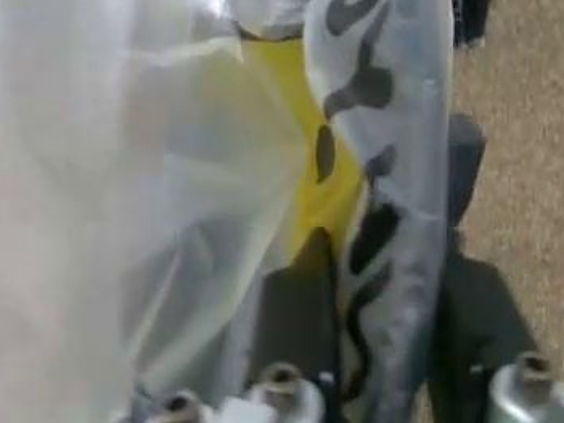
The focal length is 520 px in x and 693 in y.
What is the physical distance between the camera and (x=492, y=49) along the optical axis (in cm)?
36.6

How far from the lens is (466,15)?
375 mm

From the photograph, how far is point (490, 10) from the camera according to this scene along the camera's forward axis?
373mm

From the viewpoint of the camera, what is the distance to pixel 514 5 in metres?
0.368

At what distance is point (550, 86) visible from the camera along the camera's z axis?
34.6cm

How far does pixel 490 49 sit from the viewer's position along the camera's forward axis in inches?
14.43
